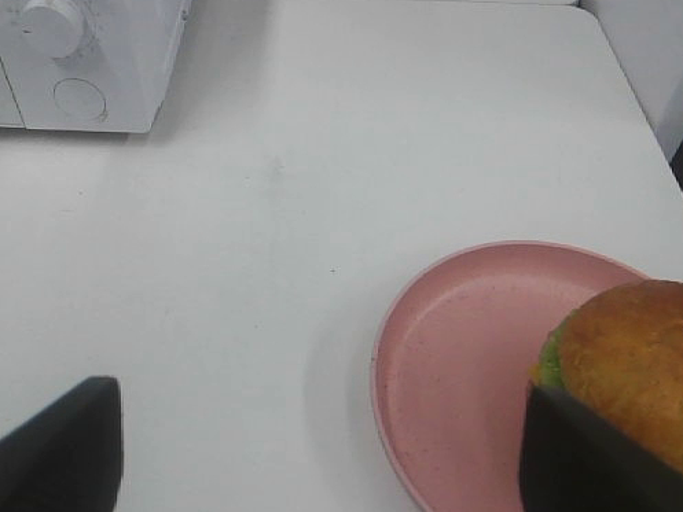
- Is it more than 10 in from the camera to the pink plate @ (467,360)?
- yes
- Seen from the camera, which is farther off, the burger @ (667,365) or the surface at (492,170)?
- the surface at (492,170)
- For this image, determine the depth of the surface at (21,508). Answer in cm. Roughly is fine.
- 8 cm
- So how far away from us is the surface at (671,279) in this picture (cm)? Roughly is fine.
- 46 cm
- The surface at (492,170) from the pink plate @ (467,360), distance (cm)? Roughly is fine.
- 18 cm
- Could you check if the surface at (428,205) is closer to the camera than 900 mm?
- yes
